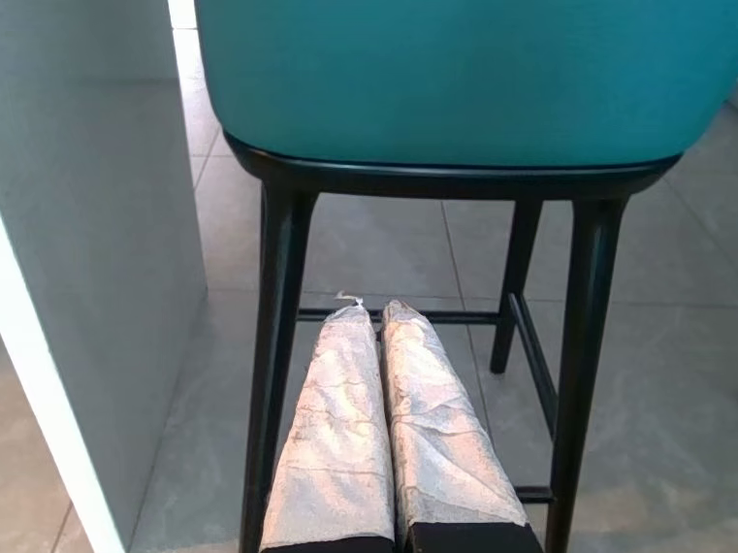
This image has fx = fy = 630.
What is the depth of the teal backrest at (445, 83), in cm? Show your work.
True size ≈ 35.4 cm
Edge pixels: (208, 83), (733, 83)
Apparent size = 733 - 208 = 525 px
Distance from the camera = focal length × true size / apparent size = 630 × 35.4 / 525 = 42.5 cm
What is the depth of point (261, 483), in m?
0.71
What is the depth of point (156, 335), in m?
0.92
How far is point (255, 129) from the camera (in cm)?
44.1
